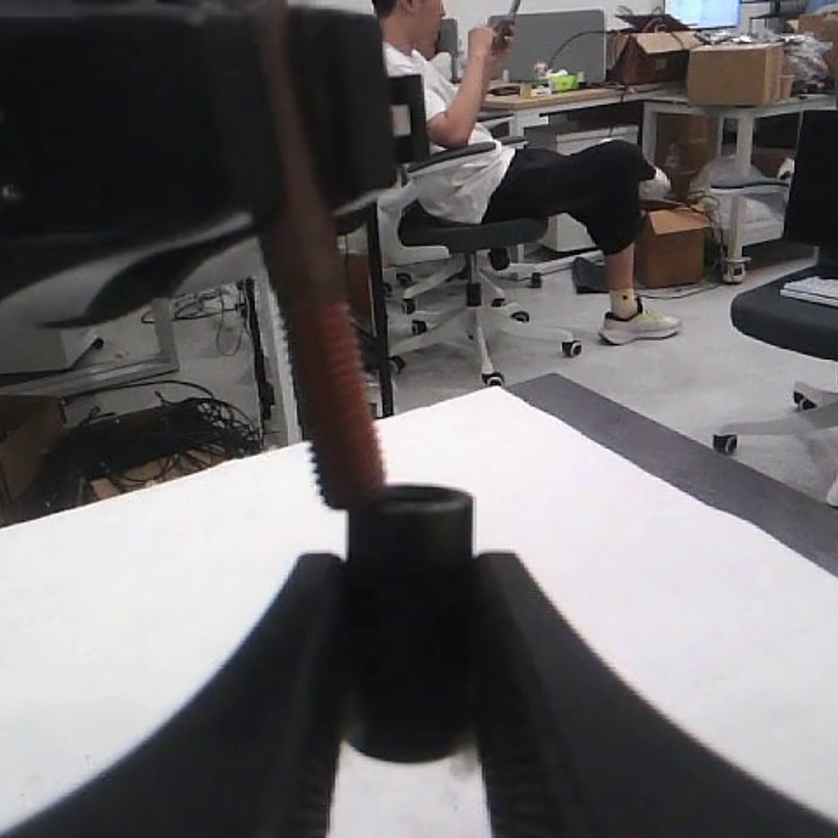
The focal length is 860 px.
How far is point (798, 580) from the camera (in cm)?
55.1
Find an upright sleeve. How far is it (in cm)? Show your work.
Location: (407, 603)
Endpoints: (408, 484), (408, 762)
Size in pixels = 762 − 484 = 278 px
Real size ≈ 3.4 cm
Distance from the camera = focal length × real size / size in pixels = 860 × 3.4 / 278 = 10.5 cm
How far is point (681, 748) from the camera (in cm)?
7.3
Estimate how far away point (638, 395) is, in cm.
252.8
